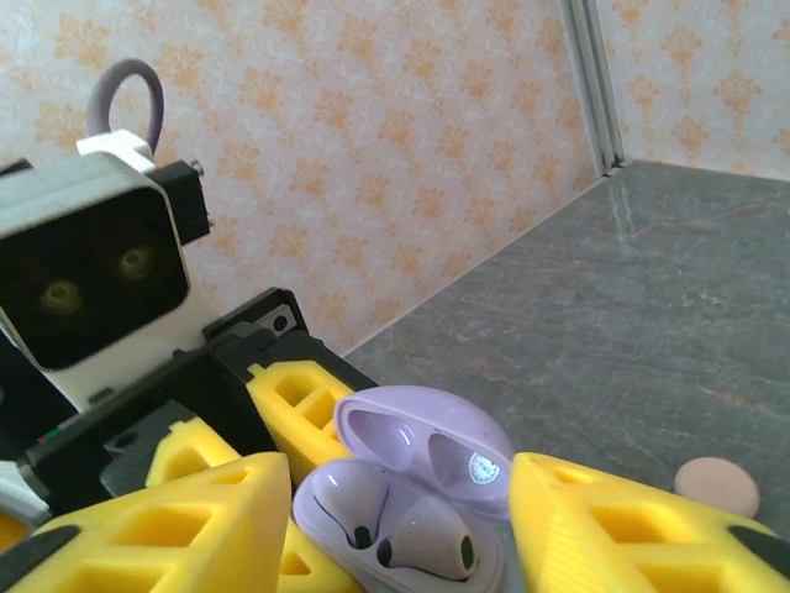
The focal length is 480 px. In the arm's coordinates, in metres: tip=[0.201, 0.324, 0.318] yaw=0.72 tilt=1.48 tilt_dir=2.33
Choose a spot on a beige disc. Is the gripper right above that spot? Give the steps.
Beige disc: pixel (716, 484)
Going straight down, the gripper lands at: (421, 503)
Gap right in the image ≈ 0.118 m
Gap up in the image ≈ 0.152 m
Image right, in the arm's axes = (cos(yaw), sin(yaw)) = (cos(0.72), sin(0.72)) = (0.752, 0.659)
Image up, in the arm's axes = (-sin(yaw), cos(yaw)) = (-0.659, 0.752)
Move = gap right · image right + gap up · image up = 0.118 · (0.752, 0.659) + 0.152 · (-0.659, 0.752) = (-0.011, 0.192) m
New position = tip + move = (0.201, 0.324) + (-0.011, 0.192) = (0.190, 0.516) m
Length of the move = √((-0.011)² + 0.192²) = 0.192 m
Lined up (within 0.02 m)? 0.192 ≥ 0.02, so no
